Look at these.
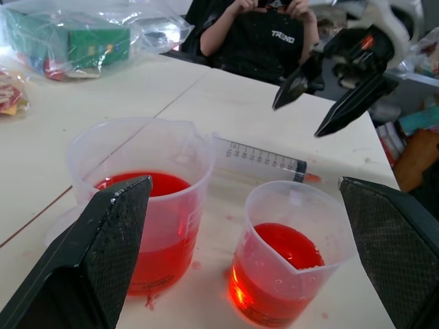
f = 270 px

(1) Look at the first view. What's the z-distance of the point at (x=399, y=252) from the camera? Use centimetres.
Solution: 6.6
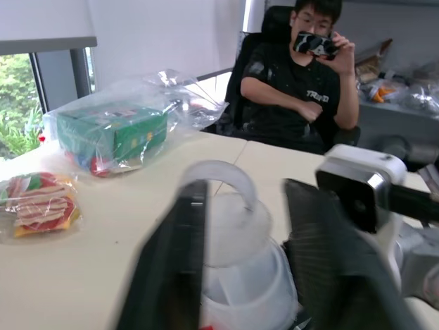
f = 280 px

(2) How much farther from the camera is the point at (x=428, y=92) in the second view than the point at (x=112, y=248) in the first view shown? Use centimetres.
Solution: 124.7
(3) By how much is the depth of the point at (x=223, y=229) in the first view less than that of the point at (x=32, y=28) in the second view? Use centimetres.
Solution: 42.2
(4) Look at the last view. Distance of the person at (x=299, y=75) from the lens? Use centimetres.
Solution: 98.2
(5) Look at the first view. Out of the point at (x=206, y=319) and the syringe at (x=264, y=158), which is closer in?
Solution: point at (x=206, y=319)
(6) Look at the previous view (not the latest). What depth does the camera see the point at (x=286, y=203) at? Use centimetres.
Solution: 22.0
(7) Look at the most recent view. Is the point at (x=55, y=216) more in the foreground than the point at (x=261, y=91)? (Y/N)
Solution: Y.
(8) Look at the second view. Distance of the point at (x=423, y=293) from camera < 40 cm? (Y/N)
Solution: Y.
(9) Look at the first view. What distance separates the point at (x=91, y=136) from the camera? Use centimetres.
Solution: 18.5
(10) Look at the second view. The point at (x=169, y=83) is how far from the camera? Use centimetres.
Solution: 66.1
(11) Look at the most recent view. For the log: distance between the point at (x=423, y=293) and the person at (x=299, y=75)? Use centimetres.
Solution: 87.6
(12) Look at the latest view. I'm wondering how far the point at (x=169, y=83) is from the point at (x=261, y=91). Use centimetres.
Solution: 41.7
